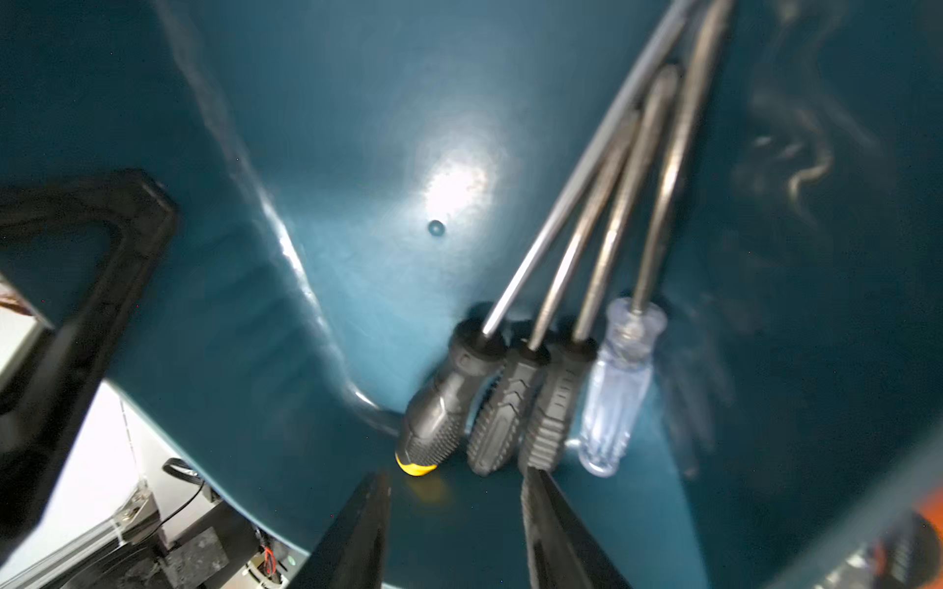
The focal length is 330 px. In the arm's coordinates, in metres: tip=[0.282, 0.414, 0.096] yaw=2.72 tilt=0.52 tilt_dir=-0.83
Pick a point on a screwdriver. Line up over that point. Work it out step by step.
Screwdriver: pixel (620, 377)
Where the gripper would land: (509, 410)
Gap right in the picture ≈ 0.037 m
Gap up in the picture ≈ 0.019 m
Picture right, in the arm's axes = (cos(yaw), sin(yaw)) = (cos(2.72), sin(2.72)) = (-0.912, 0.409)
Picture up, in the arm's axes = (-sin(yaw), cos(yaw)) = (-0.409, -0.912)
Move = gap right × picture right + gap up × picture up = 0.037 × (-0.912, 0.409) + 0.019 × (-0.409, -0.912) = (-0.042, -0.002) m
New position = tip + move = (0.282, 0.414) + (-0.042, -0.002) = (0.240, 0.412) m
Distance to move = √((-0.042)² + (-0.002)²) = 0.042 m
Lined up to begin with (within 0.02 m)? 0.042 ≥ 0.02, so no
